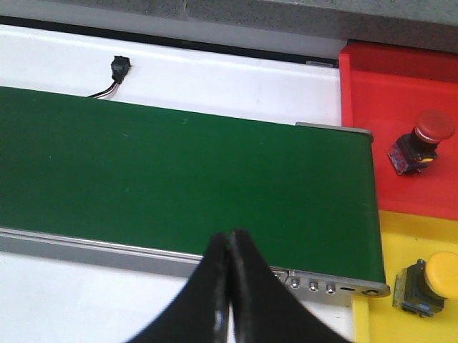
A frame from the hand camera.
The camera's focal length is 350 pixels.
**Question:** 30 cm forward along the gripper axis — would that still leave it short of the red button at (434, 128)?
**Answer:** No.

**Question:** Nearest to the fingers out of the red tray at (390, 83) and the yellow tray at (412, 237)? Answer in a sentence.
**Answer:** The yellow tray — that one's closer.

**Question:** What is the distance that the fingertips are from the yellow button at (442, 264), in centimeters? Tell me briefly.
**Answer:** Close to 23.9 cm.

**Question:** How far apart sideways are the gripper tips and the red button at (434, 128), and in what direction, in centimeters? Tell me briefly.
**Answer:** About 20.1 cm right, I think.

